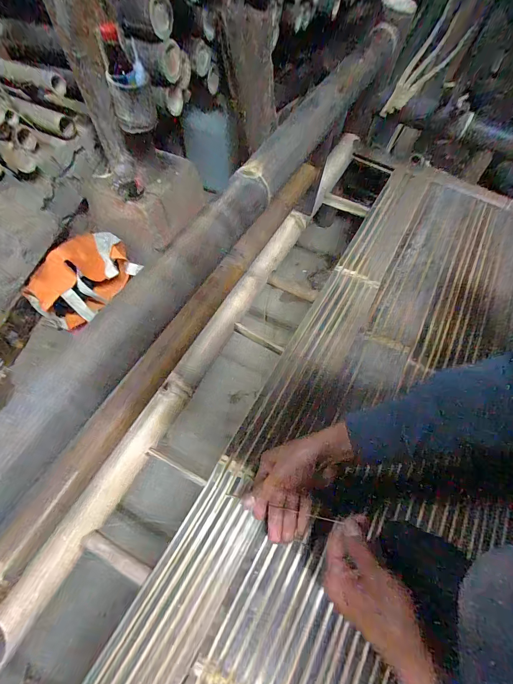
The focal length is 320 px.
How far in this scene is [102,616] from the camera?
672mm

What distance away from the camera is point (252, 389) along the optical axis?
0.866 m

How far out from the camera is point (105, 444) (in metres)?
0.405

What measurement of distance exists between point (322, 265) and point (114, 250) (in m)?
0.642

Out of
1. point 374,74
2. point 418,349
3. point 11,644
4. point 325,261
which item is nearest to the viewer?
point 11,644

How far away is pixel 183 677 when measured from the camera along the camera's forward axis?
38.8 centimetres

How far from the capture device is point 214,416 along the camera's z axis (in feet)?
2.772

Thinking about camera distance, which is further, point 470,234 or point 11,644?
point 470,234

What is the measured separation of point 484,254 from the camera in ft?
2.350

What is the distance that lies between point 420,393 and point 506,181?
648 mm

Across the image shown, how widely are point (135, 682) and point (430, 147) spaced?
47.08 inches

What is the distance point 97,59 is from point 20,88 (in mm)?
390

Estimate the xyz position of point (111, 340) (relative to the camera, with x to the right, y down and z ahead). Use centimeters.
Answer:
(-14.2, -0.1, 31.5)

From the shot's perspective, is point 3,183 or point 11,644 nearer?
point 11,644

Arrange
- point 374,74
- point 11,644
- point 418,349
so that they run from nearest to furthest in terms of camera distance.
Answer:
point 11,644
point 418,349
point 374,74

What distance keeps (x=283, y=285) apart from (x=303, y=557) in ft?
1.585

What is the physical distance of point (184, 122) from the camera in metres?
0.995

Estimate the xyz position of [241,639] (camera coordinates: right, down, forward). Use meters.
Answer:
(-0.019, 0.379, 0.408)

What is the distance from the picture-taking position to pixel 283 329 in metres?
0.958

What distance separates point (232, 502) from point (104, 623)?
0.487m

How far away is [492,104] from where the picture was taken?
71.5 centimetres

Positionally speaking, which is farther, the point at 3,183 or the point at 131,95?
the point at 3,183

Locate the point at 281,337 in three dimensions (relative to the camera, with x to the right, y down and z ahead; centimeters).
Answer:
(7.3, -1.3, 94.7)
